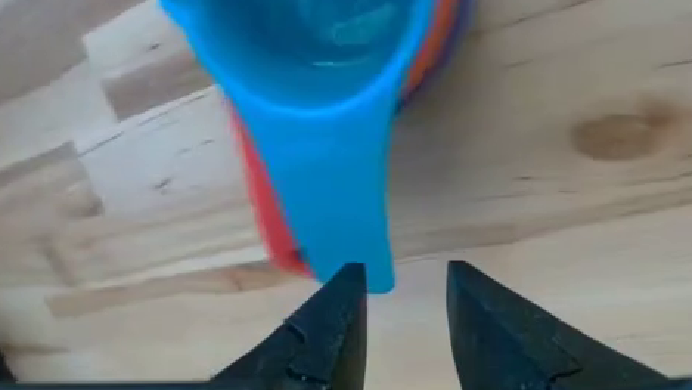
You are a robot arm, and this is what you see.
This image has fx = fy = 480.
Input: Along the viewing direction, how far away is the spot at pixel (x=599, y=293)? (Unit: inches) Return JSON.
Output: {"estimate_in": 7.3}
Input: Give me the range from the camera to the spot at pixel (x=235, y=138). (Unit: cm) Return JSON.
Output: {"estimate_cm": 22.6}
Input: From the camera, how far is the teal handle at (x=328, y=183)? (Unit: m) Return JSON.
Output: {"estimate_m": 0.139}
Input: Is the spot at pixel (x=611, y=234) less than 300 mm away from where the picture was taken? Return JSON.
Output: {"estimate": true}
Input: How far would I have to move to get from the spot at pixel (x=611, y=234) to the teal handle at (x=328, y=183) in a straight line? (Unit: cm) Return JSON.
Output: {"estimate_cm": 11.3}
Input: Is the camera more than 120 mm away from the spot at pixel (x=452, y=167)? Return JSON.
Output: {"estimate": true}
